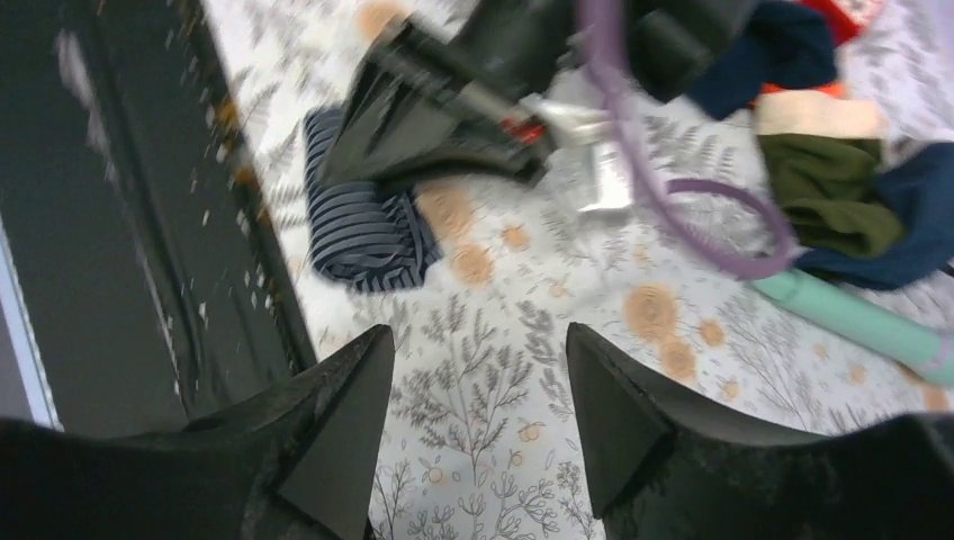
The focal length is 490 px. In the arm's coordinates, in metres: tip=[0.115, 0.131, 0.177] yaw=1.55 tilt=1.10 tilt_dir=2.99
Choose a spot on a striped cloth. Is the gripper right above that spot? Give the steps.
Striped cloth: at (376, 248)
Where the gripper would land: (417, 359)
Gap right in the image ≈ -0.030 m
Gap up in the image ≈ 0.062 m
Image right, in the arm's axes = (cos(yaw), sin(yaw)) = (cos(1.55), sin(1.55)) = (0.021, 1.000)
Image up, in the arm's axes = (-sin(yaw), cos(yaw)) = (-1.000, 0.021)
Move = gap right × image right + gap up × image up = -0.030 × (0.021, 1.000) + 0.062 × (-1.000, 0.021) = (-0.063, -0.029) m
New position = tip + move = (0.115, 0.131) + (-0.063, -0.029) = (0.052, 0.102) m
Length of the move = √((-0.063)² + (-0.029)²) = 0.069 m
Lined up (within 0.02 m)? 0.069 ≥ 0.02, so no
